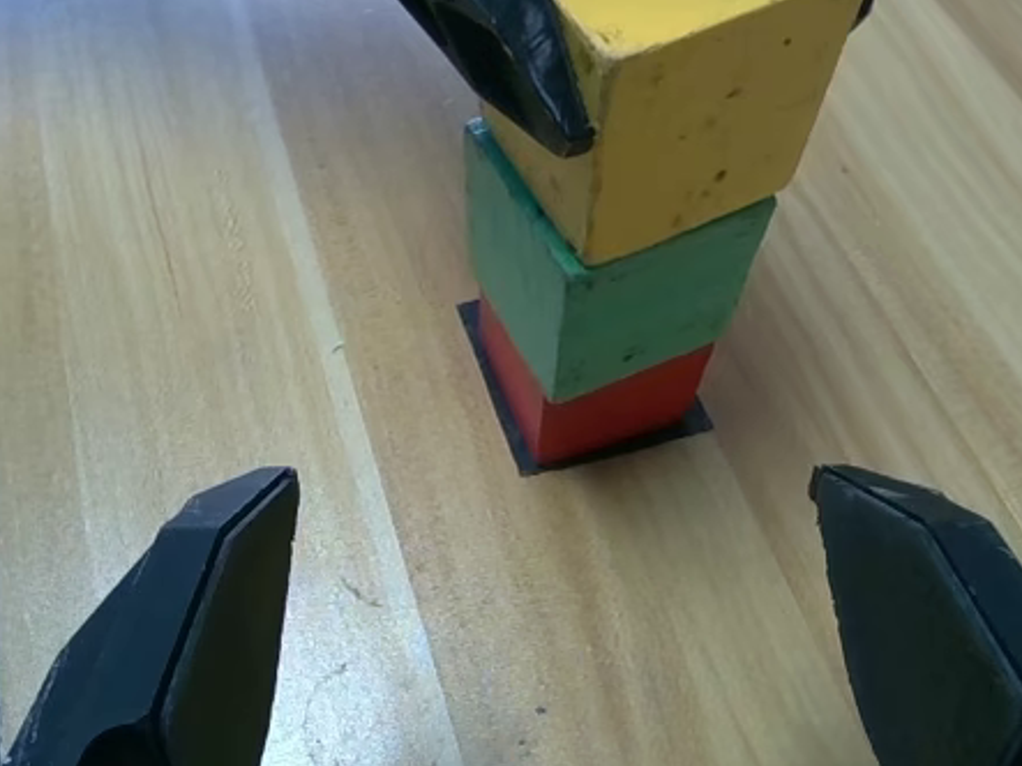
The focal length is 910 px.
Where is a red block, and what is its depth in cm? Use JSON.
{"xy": [594, 402], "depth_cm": 19.7}
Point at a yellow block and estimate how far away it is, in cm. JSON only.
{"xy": [686, 58], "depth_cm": 12.4}
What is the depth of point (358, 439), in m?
0.215
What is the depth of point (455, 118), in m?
0.267
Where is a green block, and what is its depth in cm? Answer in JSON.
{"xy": [600, 294], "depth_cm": 16.1}
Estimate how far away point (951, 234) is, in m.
0.245
